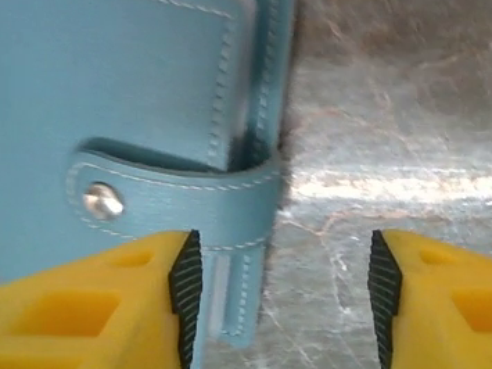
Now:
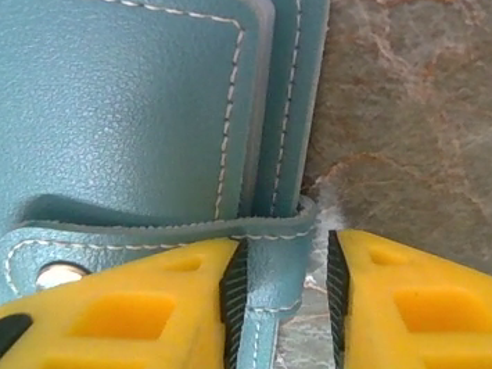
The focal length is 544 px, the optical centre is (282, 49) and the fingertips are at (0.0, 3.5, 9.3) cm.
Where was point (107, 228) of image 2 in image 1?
[134, 163]
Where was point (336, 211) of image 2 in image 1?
[306, 156]
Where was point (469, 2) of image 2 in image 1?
out of view
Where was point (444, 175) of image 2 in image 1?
[380, 122]
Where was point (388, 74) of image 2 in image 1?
[339, 48]
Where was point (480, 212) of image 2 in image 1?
[406, 149]
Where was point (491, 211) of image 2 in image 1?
[414, 147]
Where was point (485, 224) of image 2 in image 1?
[411, 157]
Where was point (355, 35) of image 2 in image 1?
[316, 22]
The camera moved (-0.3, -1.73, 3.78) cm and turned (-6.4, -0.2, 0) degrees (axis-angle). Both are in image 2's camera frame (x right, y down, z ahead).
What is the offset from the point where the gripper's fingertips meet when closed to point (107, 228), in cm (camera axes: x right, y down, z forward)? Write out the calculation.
In image 1: (134, 163)
Lens distortion: small
Corrected for the turn = (134, 163) rotated by (6.4, 0.2, 0) degrees = (139, 101)
Parallax in y = 101 - 228 = -127 px
Pixels from centre = 101 - 49 = 52 px
Depth = (focal length * move down - pixels from centre * move ahead) / parallax = (544 * (-1.73) - 52 * 3.78) / (-127) = (-941.12 - 196.56) / (-127) = -1137.68 / (-127) = 9.0 cm
Right of the camera = (x - centre x) * depth / focal length = (107 - 282) * 9.0 / 544 = -2.9 cm
Down from the camera = (y - centre y) * depth / focal length = (228 - 49) * 9.0 / 544 = 3.0 cm
From the fingertips = (right, down, depth) - fingertips = (-2.9, 3.0, 9.0) - (0.0, 3.5, 9.3) = (-2.9, -0.5, -0.3) cm
Would the fingertips close on that exact spot? maybe
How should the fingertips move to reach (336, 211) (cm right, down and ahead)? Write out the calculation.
In image 1: (306, 156)
Lens distortion: small
Corrected for the turn = (306, 156) rotated by (6.4, 0.2, 0) degrees = (308, 94)
Parallax in y = 94 - 211 = -117 px
Pixels from centre = 94 - 49 = 45 px
Depth = (focal length * move down - pixels from centre * move ahead) / parallax = (544 * (-1.73) - 45 * 3.78) / (-117) = (-941.12 - 170.1) / (-117) = -1111.22 / (-117) = 9.5 cm
Right of the camera = (x - centre x) * depth / focal length = (336 - 282) * 9.5 / 544 = 0.9 cm
Down from the camera = (y - centre y) * depth / focal length = (211 - 49) * 9.5 / 544 = 2.8 cm
From the fingertips = (right, down, depth) - fingertips = (0.9, 2.8, 9.5) - (0.0, 3.5, 9.3) = (0.9, -0.7, 0.2) cm
Would the fingertips close on that exact spot? yes
